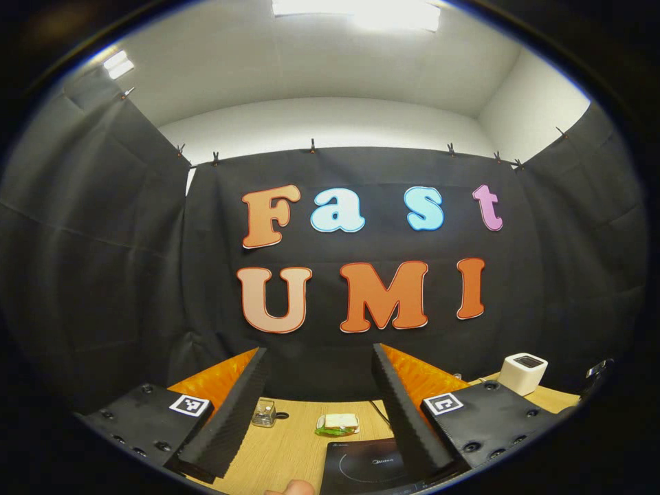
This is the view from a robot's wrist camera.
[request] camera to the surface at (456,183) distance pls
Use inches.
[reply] 39 inches
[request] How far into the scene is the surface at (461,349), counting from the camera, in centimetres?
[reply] 78 centimetres
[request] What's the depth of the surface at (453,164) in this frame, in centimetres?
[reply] 103 centimetres
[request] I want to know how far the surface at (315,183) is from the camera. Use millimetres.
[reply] 1045 millimetres
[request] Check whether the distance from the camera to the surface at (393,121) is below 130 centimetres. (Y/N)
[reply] N
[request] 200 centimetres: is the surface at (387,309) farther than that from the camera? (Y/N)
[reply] N
